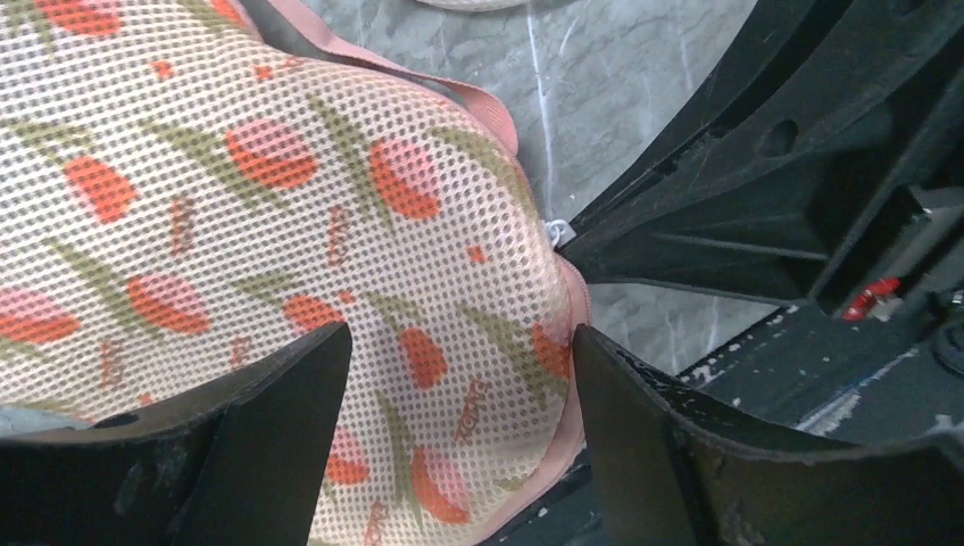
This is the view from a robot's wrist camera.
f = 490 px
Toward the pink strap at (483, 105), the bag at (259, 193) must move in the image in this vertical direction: up.
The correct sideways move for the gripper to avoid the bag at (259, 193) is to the right.
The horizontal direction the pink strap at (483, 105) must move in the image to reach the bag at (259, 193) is left.
